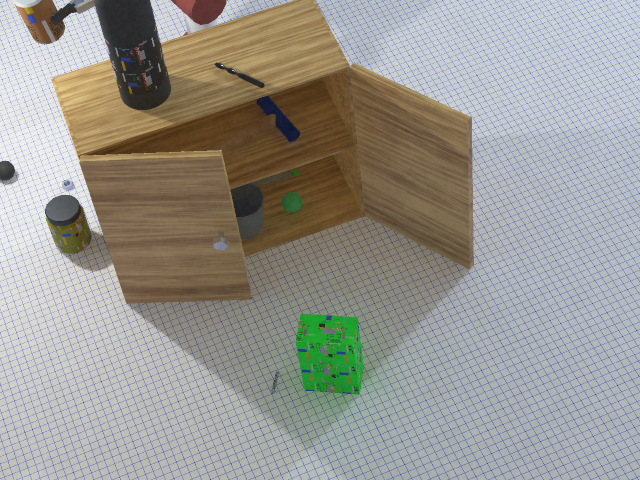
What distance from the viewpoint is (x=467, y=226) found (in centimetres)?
275.3

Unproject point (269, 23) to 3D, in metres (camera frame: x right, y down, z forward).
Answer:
(-0.089, -0.382, 2.702)

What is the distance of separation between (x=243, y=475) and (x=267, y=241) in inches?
19.64

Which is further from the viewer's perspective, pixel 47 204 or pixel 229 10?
pixel 229 10

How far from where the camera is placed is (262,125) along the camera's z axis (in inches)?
110.44

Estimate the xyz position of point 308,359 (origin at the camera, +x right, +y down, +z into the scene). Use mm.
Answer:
(-20, 206, 2646)

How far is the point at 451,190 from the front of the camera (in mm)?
2701

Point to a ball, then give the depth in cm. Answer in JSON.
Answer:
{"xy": [6, 170], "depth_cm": 306.3}

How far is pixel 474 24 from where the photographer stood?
10.623 ft

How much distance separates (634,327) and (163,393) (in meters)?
0.854

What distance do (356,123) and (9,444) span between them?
2.755 feet

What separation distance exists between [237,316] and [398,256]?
32.5 centimetres

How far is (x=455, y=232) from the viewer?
2.793 m

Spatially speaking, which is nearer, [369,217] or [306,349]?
[306,349]

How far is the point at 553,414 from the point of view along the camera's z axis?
2.660m

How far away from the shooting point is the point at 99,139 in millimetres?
2573

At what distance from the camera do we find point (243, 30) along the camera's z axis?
2697mm

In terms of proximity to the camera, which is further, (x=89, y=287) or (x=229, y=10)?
(x=229, y=10)
